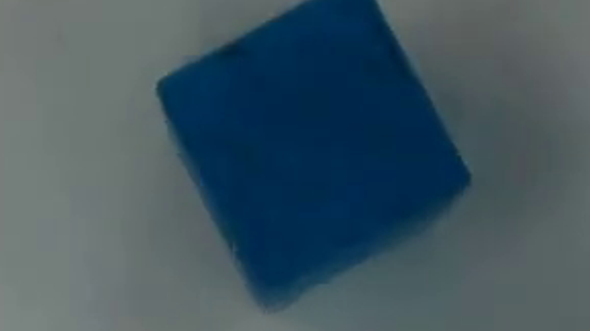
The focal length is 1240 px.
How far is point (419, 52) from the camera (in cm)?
30.9
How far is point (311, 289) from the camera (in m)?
0.296
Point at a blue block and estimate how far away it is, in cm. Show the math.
Pixel: (317, 150)
Opposite edges: (253, 32), (371, 251)
Apparent size = sqrt((371 - 253)**2 + (251 - 32)**2) = 249 px
Physical size ~ 5.1 cm
Distance = focal length * physical size / apparent size = 1240 * 5.1 / 249 = 25.4 cm
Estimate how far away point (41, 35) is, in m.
0.309
